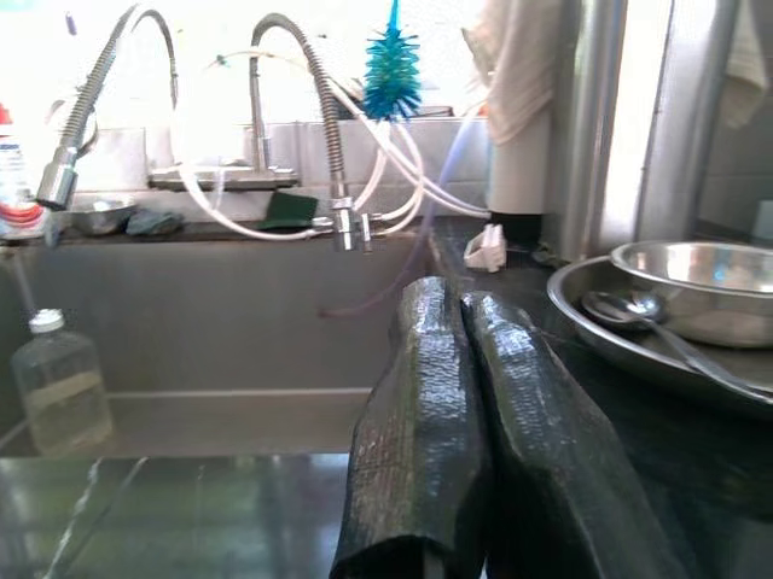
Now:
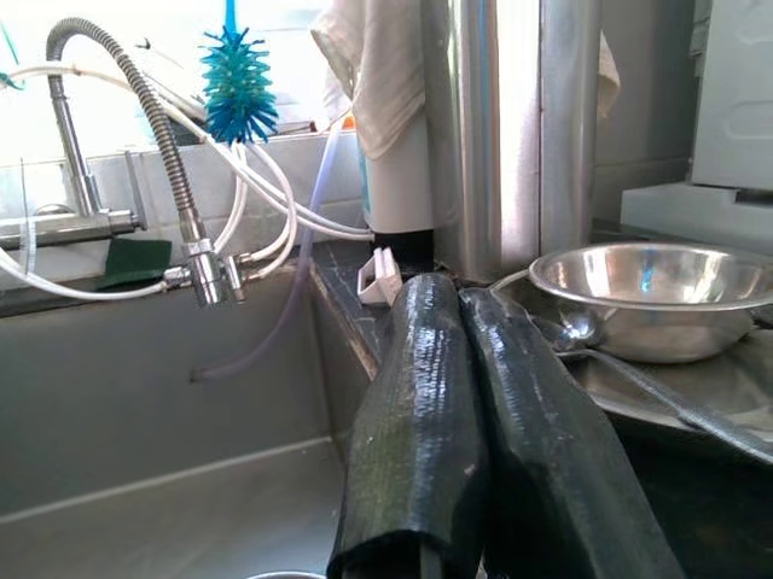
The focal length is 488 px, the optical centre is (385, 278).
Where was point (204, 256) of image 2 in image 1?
[345, 211]
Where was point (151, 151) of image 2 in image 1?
[315, 122]
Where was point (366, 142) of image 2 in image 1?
[493, 130]
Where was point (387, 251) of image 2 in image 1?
[497, 227]
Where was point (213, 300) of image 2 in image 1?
[345, 248]
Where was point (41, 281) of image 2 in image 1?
[222, 218]
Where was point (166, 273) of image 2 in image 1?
[313, 221]
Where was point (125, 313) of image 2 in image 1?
[276, 251]
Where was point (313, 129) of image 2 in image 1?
[451, 114]
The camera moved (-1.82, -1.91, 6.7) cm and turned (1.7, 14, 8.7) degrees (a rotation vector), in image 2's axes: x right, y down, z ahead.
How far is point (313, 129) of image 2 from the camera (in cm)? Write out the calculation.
Same point in image 1: (451, 114)
Lens distortion: small
Without the rotation = (451, 114) rotated by (-1.7, -14, -8.7) degrees = (307, 131)
Shift in x = 307 - 313 = -6 px, too small to triangulate
Estimated depth ≈ 59.1 cm
